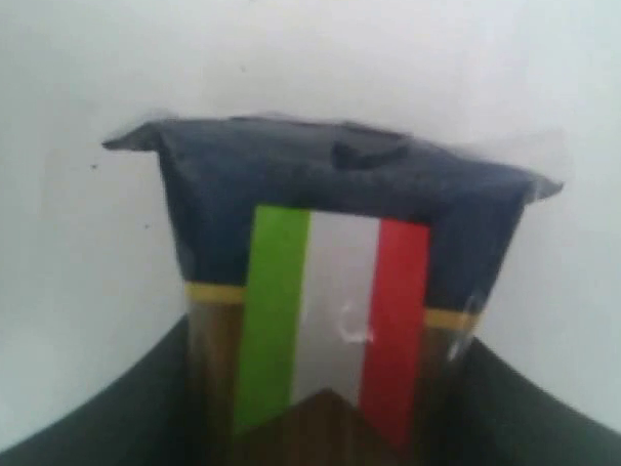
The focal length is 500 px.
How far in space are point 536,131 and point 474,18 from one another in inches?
1.23

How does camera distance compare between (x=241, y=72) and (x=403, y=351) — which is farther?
(x=241, y=72)

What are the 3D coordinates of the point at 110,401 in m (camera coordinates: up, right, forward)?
(-0.024, -0.028, 0.074)

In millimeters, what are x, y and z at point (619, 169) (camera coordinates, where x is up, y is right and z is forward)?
(16, 76, 125)

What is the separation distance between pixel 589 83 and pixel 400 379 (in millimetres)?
90

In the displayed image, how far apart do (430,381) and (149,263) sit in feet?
0.231

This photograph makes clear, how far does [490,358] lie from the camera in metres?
0.095

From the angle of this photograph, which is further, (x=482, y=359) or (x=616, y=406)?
(x=616, y=406)

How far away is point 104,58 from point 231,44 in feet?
0.098

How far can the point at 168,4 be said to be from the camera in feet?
0.386

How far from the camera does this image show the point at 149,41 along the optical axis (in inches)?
4.65

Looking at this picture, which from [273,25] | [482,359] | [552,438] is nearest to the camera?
[552,438]

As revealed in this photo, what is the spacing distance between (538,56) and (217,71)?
0.078m

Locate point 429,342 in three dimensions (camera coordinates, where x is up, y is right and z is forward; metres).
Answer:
(-0.018, 0.020, 0.086)

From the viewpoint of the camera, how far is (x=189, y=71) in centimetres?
11.9

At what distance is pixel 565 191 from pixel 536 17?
0.043 m

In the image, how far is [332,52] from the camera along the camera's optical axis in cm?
12.0

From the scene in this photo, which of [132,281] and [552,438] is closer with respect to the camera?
[552,438]

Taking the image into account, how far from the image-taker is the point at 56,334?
122mm

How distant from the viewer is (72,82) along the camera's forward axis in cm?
11.8

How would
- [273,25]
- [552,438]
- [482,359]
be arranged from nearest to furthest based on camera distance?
[552,438], [482,359], [273,25]

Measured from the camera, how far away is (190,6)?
11.8 centimetres

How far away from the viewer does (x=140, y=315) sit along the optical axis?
12.3 centimetres
